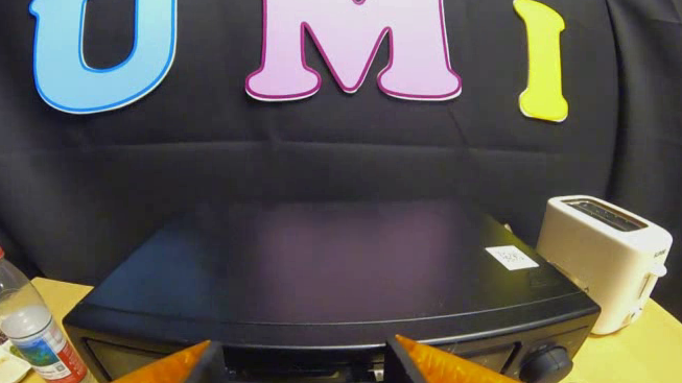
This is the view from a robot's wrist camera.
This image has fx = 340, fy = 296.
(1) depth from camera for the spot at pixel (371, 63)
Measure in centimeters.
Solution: 52.2 cm
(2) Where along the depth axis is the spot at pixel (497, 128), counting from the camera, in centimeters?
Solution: 59.9 cm
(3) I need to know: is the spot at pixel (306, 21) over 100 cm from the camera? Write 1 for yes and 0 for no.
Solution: 0
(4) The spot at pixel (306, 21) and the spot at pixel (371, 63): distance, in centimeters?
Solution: 13.4 cm
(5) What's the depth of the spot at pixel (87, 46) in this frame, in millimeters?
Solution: 419 mm
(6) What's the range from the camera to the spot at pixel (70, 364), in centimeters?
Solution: 20.8 cm
